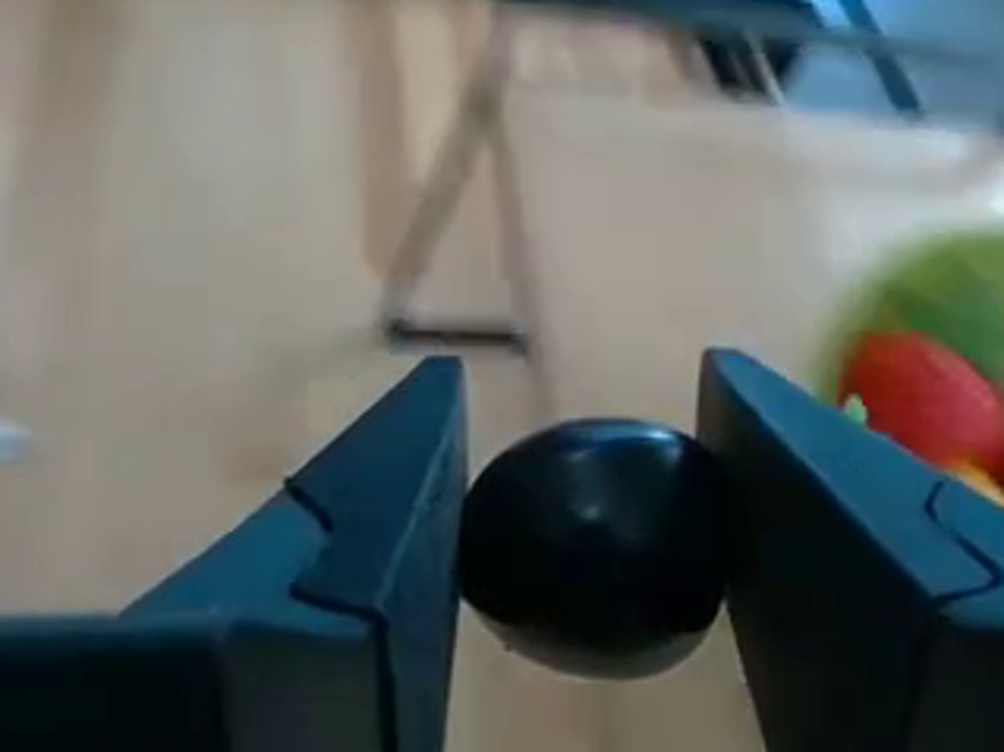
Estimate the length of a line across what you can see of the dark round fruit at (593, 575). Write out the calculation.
Real size ≈ 2.3 cm
Opposite edges: (593, 420), (593, 678)
Size in pixels = 678 − 420 = 258 px
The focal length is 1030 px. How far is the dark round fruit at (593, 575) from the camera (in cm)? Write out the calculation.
Distance = focal length × real size ÷ size in pixels = 1030 × 2.3 ÷ 258 = 9.2 cm
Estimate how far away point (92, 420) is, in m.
0.360
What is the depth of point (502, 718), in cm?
33.8
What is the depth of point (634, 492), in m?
0.091
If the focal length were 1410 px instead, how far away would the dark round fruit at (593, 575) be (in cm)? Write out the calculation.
Distance = focal length × real size ÷ size in pixels = 1410 × 2.3 ÷ 258 = 12.6 cm
